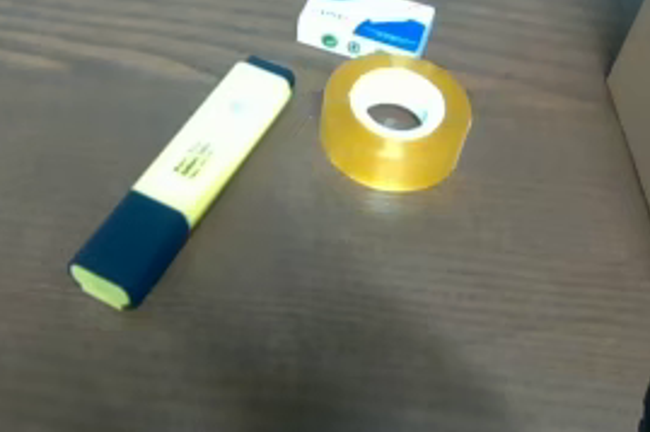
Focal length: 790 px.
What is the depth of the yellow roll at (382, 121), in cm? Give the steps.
Actual size ~ 5.3 cm
Opposite edges: (321, 111), (464, 135)
Size in the image = sqrt((464 - 321)**2 + (135 - 111)**2) = 145 px
Depth = focal length * actual size / size in the image = 790 * 5.3 / 145 = 28.9 cm
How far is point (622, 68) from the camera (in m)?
0.322
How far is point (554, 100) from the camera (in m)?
0.327
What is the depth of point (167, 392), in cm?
23.1
